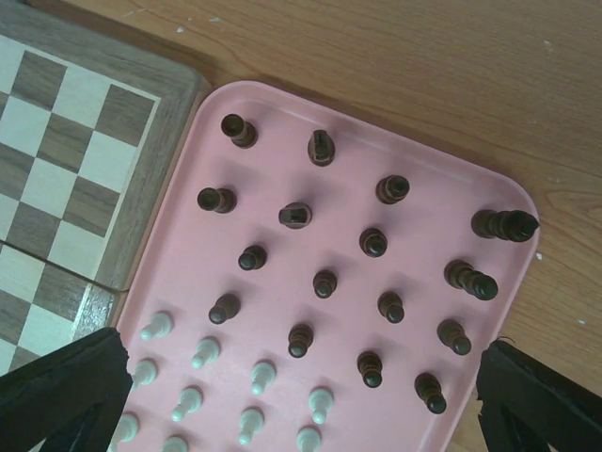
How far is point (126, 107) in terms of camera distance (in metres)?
0.223

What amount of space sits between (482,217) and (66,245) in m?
0.256

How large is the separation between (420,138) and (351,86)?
5.5 centimetres

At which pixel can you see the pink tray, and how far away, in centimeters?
(279, 114), 23.5 centimeters

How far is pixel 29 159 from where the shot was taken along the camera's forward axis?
0.230 metres

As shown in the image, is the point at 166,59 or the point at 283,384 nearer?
the point at 166,59

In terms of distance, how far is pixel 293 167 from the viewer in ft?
0.775

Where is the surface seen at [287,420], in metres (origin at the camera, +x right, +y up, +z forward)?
(-0.009, -0.129, 0.242)

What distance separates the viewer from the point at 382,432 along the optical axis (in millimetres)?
237

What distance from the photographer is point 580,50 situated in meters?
0.219

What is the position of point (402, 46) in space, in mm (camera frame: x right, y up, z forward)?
(63, 112, 229)

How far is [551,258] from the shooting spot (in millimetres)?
225

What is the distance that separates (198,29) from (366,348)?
235 mm

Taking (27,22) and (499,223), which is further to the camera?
(27,22)

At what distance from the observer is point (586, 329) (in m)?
0.225

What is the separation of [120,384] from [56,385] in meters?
0.024

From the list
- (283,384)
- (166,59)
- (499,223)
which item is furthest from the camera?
(283,384)

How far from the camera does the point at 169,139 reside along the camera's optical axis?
22.1 centimetres
